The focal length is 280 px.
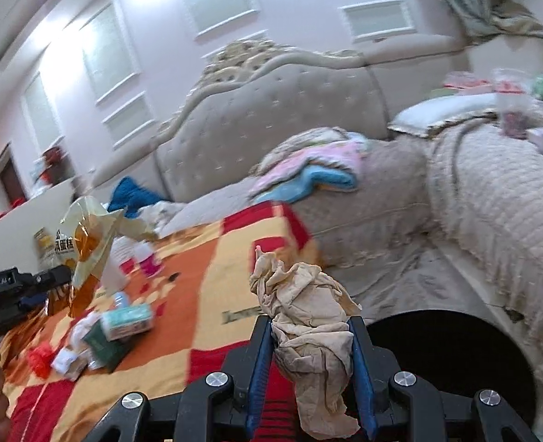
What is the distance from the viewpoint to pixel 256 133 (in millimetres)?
1637

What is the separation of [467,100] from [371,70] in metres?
0.65

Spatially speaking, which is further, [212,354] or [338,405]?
[212,354]

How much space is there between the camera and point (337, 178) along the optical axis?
3.386ft

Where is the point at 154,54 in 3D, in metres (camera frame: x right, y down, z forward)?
(-0.909, -1.272, 1.762)

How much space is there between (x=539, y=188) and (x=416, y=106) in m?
1.15

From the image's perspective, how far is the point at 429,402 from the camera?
0.177 ft

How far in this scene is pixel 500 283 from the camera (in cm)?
62.2

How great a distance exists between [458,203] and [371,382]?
1011mm

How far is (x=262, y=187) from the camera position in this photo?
3.894ft

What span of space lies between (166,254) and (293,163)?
2.120 ft

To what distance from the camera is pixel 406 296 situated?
2.896ft

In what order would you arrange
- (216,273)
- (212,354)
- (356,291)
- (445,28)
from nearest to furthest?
(212,354)
(216,273)
(356,291)
(445,28)

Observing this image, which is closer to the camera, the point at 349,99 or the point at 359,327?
the point at 359,327

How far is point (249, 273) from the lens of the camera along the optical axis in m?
0.41

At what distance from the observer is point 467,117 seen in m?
1.03

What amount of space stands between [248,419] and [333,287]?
7.3cm

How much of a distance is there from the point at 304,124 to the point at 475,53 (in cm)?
127.0

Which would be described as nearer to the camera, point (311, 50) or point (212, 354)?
point (212, 354)

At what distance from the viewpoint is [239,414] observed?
0.06 metres

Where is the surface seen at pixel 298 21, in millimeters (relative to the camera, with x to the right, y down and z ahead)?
(140, -1369, 1593)

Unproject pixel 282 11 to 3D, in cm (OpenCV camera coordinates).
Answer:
(2.5, -145.1, 157.5)

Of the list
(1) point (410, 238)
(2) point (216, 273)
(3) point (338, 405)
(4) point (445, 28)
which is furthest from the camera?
(4) point (445, 28)
